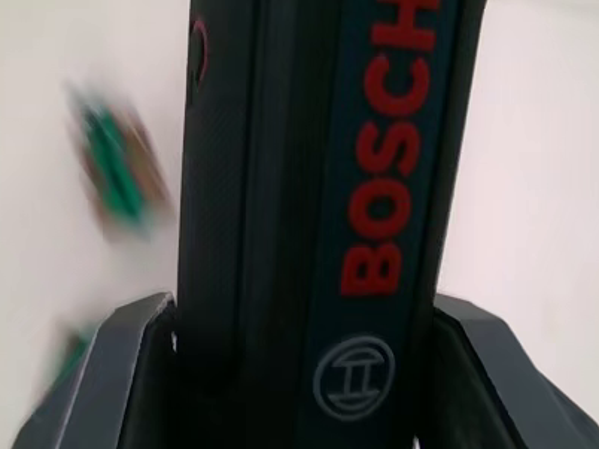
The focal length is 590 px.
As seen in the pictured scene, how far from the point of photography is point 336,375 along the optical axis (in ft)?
0.23

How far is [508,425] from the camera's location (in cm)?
6.3

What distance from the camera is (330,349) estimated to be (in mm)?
70

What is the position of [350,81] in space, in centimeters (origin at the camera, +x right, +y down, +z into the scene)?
(0.5, -1.5, 6.4)

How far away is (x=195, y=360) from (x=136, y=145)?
15.7 cm

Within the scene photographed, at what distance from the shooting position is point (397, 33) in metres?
0.07

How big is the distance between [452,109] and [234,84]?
2.5 centimetres

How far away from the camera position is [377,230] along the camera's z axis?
0.07m

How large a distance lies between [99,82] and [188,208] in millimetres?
170

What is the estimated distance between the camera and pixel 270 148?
0.07 meters

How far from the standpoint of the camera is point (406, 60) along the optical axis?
0.07 metres

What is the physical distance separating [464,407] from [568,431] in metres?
0.01

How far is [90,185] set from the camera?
0.711 ft

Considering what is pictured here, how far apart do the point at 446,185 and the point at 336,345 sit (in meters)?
0.02

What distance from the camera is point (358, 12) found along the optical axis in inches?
2.49

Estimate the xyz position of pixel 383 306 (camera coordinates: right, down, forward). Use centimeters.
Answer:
(1.0, 1.0, 7.1)

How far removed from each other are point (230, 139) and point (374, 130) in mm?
17

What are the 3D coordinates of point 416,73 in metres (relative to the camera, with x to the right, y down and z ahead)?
(0.013, -0.016, 0.067)
